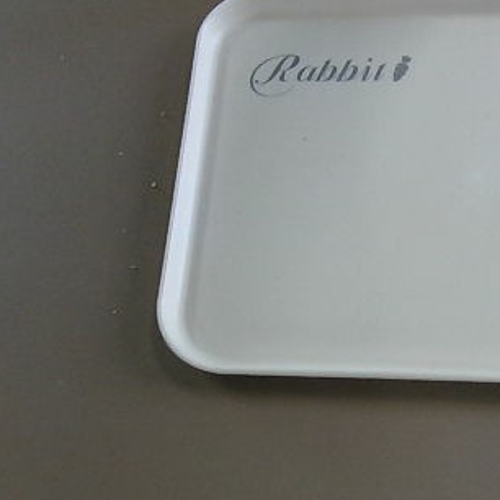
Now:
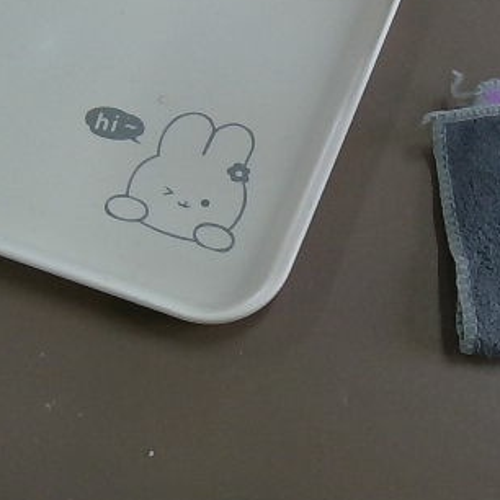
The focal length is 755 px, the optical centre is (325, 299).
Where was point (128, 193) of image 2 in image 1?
out of view
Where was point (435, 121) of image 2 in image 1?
out of view
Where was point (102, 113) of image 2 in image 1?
out of view
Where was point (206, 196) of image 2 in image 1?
out of view
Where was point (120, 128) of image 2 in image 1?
out of view
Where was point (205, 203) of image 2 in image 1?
out of view
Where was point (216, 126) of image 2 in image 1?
out of view
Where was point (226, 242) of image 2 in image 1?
out of view
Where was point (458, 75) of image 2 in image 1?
out of view
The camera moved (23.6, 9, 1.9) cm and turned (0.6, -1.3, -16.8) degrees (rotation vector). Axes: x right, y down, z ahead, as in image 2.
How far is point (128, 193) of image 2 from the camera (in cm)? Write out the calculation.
Same point in image 1: out of view, so can't triangulate
Estimated depth ≈ 33.7 cm
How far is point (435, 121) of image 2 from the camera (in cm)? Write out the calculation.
Same point in image 1: out of view, so can't triangulate
Estimated depth ≈ 33.5 cm
